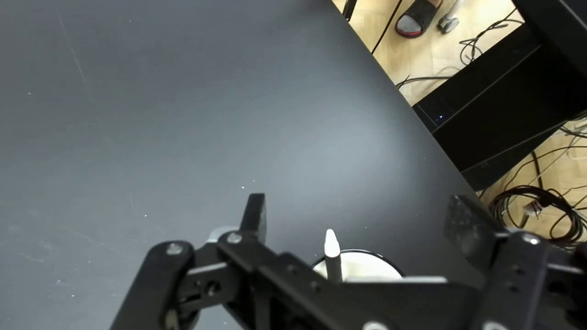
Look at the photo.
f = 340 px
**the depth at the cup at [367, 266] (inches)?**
Approx. 9.6 in.

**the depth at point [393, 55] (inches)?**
Approx. 53.2 in.

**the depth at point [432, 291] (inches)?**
Approx. 3.6 in.

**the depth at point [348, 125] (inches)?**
Approx. 14.7 in.

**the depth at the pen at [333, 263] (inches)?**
Approx. 9.0 in.

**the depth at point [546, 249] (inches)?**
Approx. 4.4 in.

